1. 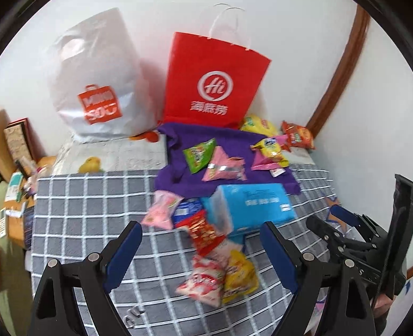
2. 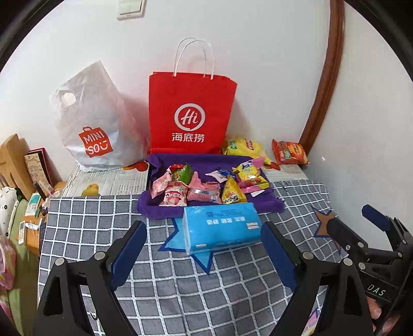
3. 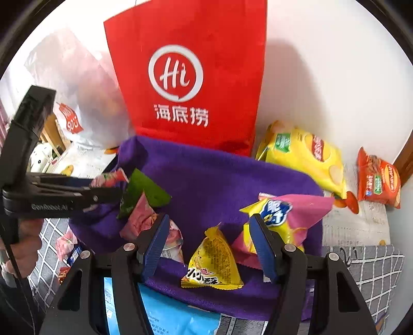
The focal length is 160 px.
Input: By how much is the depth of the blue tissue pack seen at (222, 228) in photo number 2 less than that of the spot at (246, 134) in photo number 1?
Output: 19.8 centimeters.
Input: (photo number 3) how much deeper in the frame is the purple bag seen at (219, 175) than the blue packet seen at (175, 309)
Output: 15.1 centimeters.
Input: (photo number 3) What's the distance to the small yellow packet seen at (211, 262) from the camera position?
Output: 13.2 centimeters.
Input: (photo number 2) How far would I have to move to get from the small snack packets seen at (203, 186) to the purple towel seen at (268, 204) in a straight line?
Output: 17.0 centimeters.
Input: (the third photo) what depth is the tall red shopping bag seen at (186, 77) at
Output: 17.1 centimeters.
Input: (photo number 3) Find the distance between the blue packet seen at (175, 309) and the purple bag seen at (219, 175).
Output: 19.5 centimeters.
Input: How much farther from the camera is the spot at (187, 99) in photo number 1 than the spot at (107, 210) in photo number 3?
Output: 17.2 centimeters.
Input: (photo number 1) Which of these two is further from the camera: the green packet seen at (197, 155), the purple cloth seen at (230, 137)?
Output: The purple cloth.
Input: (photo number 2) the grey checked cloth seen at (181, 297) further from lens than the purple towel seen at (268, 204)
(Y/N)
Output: N.
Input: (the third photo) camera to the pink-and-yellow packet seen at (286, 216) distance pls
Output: 11.6 centimeters.
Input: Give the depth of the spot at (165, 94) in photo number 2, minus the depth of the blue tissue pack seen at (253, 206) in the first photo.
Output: 8.4 centimeters.
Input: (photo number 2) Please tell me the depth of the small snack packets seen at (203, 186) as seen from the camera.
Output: 36.8 centimeters.
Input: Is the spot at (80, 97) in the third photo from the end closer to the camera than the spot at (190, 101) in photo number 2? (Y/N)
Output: Y.
